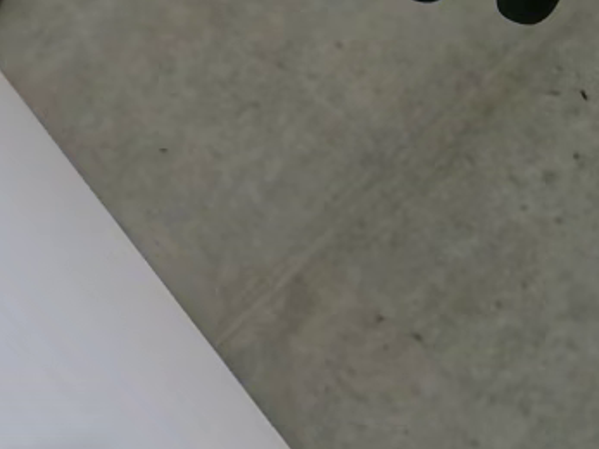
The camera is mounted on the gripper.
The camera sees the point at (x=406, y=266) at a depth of 67.2 cm.
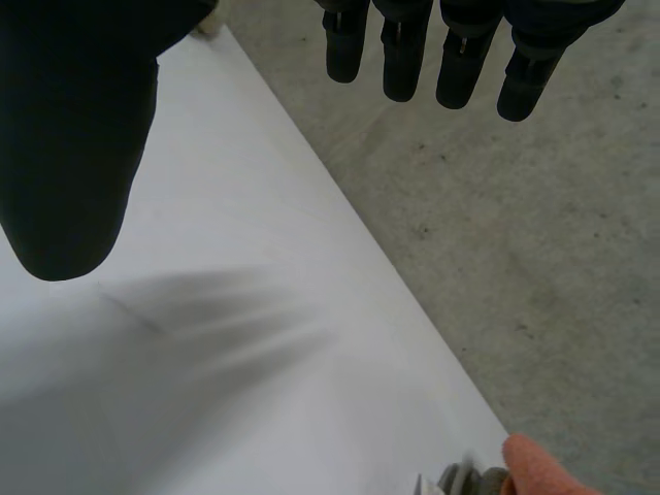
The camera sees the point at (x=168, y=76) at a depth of 42.6 cm.
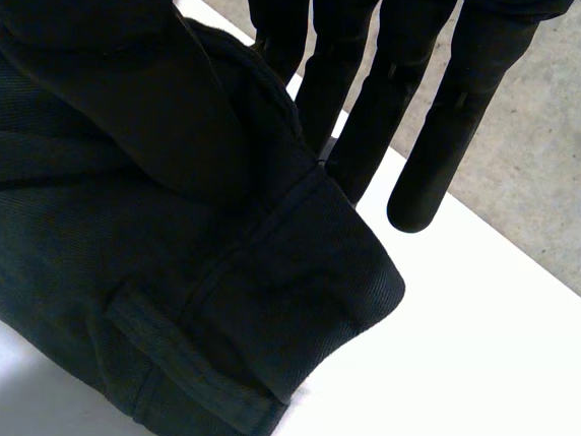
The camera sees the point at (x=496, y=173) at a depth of 57.2 cm.
